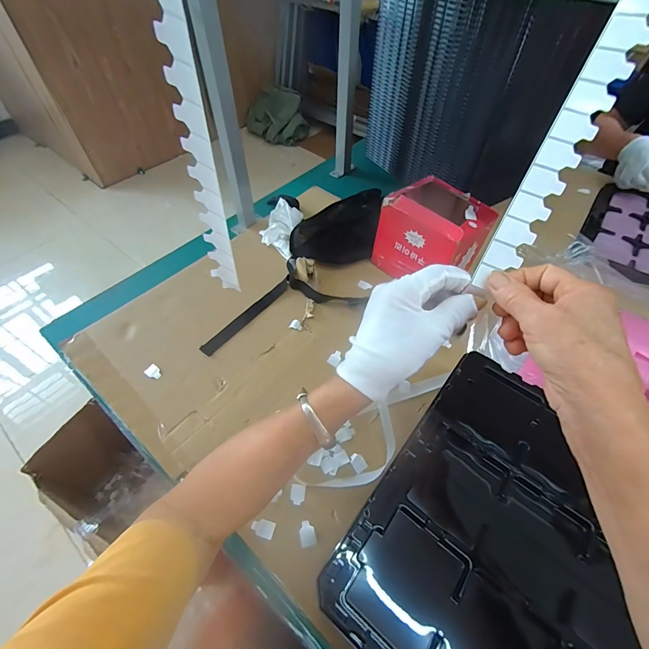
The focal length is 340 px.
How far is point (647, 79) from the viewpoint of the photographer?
791 millimetres

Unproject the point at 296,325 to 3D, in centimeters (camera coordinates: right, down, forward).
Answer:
(-4.8, 0.2, 57.9)

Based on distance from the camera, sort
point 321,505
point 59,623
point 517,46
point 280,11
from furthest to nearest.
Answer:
point 280,11
point 517,46
point 321,505
point 59,623

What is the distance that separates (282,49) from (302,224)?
195.4 centimetres

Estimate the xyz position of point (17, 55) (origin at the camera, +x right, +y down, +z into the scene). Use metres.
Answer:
(-1.359, -1.192, 1.502)

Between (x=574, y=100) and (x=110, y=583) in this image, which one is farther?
(x=574, y=100)

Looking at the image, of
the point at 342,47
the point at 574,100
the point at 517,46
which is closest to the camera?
the point at 574,100

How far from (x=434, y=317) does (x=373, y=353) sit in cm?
5.5

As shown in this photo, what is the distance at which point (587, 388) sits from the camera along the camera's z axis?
7.82 inches

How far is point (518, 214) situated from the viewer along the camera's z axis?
0.260 m

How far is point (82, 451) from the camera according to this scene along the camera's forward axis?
943 millimetres

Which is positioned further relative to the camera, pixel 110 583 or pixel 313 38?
pixel 313 38

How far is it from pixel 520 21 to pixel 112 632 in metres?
0.782

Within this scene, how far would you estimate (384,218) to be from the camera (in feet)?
1.902

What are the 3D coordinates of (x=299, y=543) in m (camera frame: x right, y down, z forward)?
(-0.029, 0.254, 0.393)

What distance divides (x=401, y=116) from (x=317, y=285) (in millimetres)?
459

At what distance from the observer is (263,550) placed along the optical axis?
38.9 cm

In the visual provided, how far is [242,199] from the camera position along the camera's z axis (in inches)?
26.89

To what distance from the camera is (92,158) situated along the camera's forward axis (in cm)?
196.1

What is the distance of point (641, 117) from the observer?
819 mm

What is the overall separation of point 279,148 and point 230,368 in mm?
2021

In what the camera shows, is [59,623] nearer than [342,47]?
Yes

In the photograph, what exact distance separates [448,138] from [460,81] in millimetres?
96
